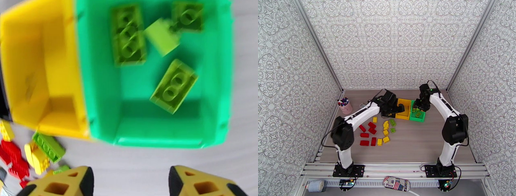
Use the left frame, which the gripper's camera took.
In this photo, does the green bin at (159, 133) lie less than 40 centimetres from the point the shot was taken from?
yes
